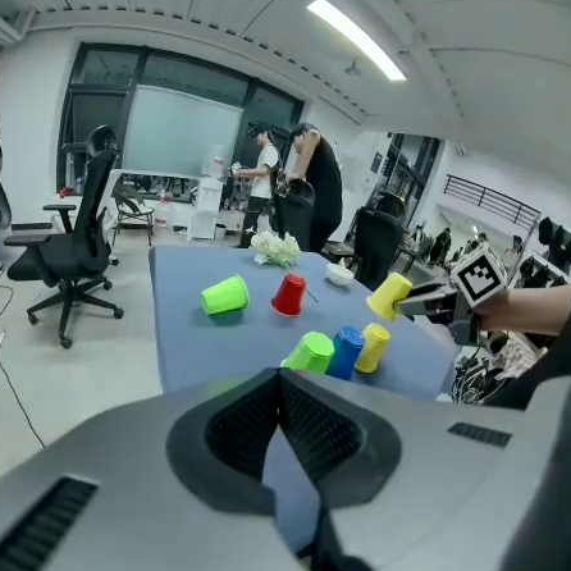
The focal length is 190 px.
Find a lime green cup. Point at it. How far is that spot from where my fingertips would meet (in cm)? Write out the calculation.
Where the fingertips would meet: at (286, 364), depth ≈ 11.0 cm
Lime green cup: at (231, 295), depth ≈ 35.8 cm
Ahead = object depth - fingertip depth = 35.8 - 11.0 = 24.8 cm
Right of the fingertips ≈ -8.8 cm
Down from the fingertips ≈ -1.7 cm
Total distance = √(ahead² + right² + down²) = √(24.8² + (-8.8)² + (-1.7)²) = 26.4 cm
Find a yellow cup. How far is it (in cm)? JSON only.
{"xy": [394, 288], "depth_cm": 33.7}
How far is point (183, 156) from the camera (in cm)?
249.6
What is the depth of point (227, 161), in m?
2.807
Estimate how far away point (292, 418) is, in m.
0.088
